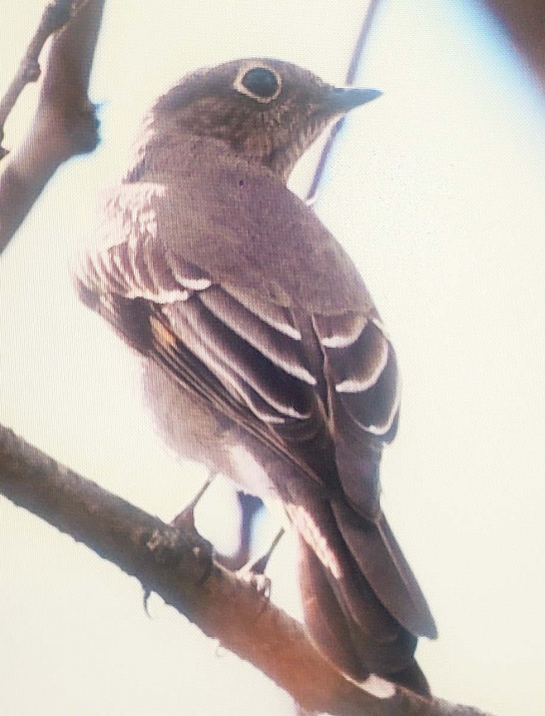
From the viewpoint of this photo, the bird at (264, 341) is 24.6 centimeters away.
